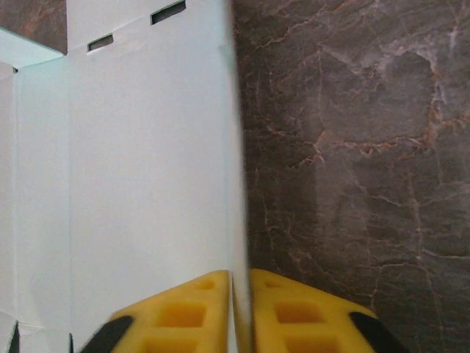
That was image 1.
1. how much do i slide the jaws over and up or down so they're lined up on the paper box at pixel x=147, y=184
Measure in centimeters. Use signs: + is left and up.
[4.0, 1.4]
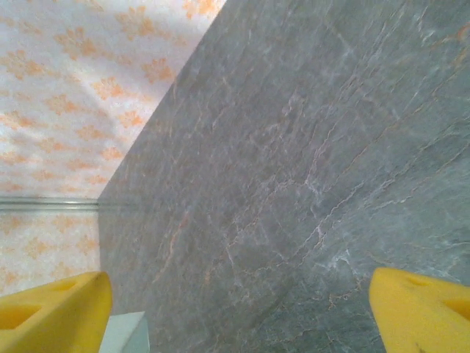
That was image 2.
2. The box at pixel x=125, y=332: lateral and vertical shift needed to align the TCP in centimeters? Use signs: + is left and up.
[9.7, -15.6]
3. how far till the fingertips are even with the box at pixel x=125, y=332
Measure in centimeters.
9.1
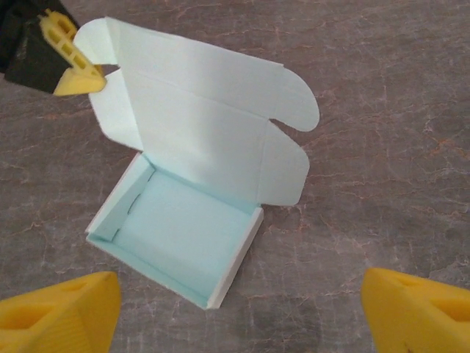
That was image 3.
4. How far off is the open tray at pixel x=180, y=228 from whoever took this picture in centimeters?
31.9
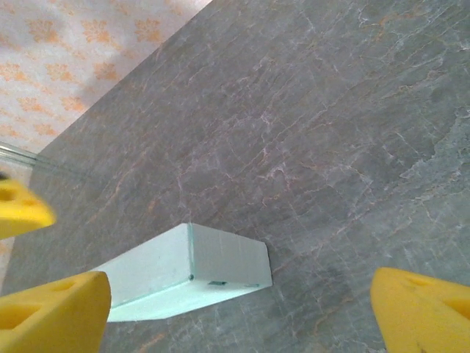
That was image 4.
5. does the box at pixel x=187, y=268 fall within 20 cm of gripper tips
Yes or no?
yes
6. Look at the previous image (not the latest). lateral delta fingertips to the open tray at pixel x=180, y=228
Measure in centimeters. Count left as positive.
6.5
